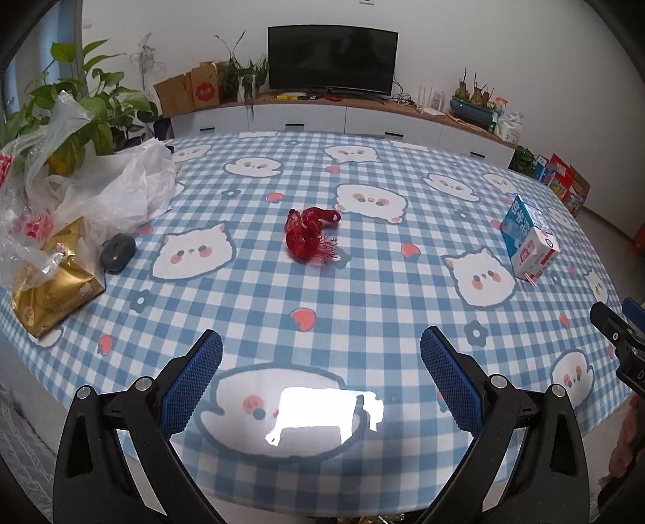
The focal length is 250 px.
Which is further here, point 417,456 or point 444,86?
point 444,86

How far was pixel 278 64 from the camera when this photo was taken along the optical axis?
3.522 ft

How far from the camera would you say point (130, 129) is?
107.9cm

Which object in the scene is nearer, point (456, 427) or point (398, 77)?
point (456, 427)

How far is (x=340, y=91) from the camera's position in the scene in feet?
4.026

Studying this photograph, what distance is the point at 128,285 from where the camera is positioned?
22.0cm

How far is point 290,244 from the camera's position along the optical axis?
246 mm

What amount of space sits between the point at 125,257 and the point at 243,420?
0.765 feet

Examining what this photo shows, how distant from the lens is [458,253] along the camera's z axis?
0.883 ft

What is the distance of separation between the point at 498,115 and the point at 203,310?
5.978 ft

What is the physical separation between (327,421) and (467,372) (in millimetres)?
123

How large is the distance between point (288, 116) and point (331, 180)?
112.9 cm

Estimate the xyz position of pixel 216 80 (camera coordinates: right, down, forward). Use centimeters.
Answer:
(-58.7, -104.0, 102.6)

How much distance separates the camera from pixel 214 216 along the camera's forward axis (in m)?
0.297

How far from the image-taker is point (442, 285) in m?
0.238

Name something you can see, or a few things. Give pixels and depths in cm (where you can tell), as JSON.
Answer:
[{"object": "checked tablecloth", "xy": [250, 306], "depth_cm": 21.6}, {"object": "crumpled red net", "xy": [311, 236]}]

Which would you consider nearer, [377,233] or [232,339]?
[232,339]

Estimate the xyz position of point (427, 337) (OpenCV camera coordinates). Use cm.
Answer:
(5.0, 3.4, 10.3)
